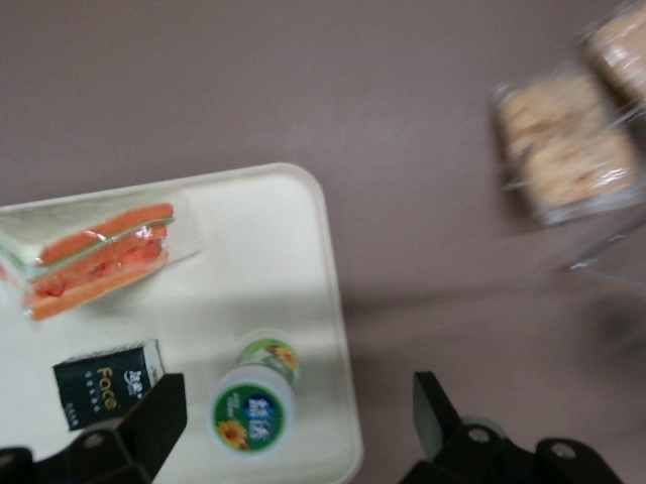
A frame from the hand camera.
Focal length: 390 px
(1) What translation, sideways and vertical only, points the jaws at the wrapped sandwich at [96, 253]?
[1] left by 14.1 cm, then up by 3.3 cm
[2] right by 14.1 cm, then up by 3.3 cm
[3] right by 14.1 cm, then down by 3.3 cm
[4] left by 14.1 cm, then down by 3.3 cm
Solution: [1] left by 14.1 cm, then up by 3.3 cm
(2) What translation, sideways and vertical only, points the jaws at the green gum at [253, 408]?
[1] right by 3.6 cm, then down by 6.0 cm
[2] left by 3.6 cm, then down by 6.0 cm
[3] right by 3.6 cm, then up by 6.0 cm
[4] left by 3.6 cm, then up by 6.0 cm
Solution: [2] left by 3.6 cm, then down by 6.0 cm
(3) What translation, sideways and vertical only, points the jaws at the cream tray at [263, 232]?
[1] right by 4.3 cm, then down by 4.0 cm
[2] right by 4.3 cm, then up by 4.0 cm
[3] left by 4.3 cm, then up by 4.0 cm
[4] left by 4.3 cm, then down by 4.0 cm
Solution: [3] left by 4.3 cm, then up by 4.0 cm
(4) What translation, sideways and vertical only, points the jaws at the small black box at [106, 381]?
[1] right by 16.1 cm, then down by 7.2 cm
[2] left by 16.1 cm, then down by 7.2 cm
[3] left by 16.1 cm, then up by 7.2 cm
[4] right by 16.1 cm, then up by 7.2 cm
Solution: [2] left by 16.1 cm, then down by 7.2 cm
(5) What's the forward offset of the green gum at [253, 408] from the fingertips along the tool axis?
[1] 4.6 cm
[2] 7.8 cm
Solution: [2] 7.8 cm
